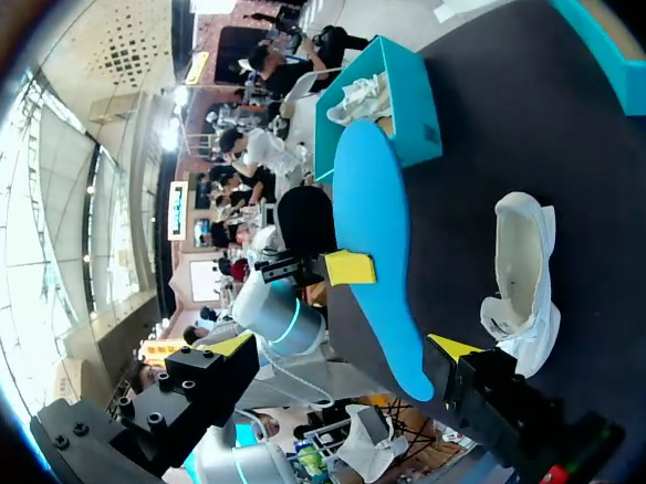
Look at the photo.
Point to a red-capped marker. no red-capped marker in this image
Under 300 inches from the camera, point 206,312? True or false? true
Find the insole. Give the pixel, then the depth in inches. 376,259, 7 inches
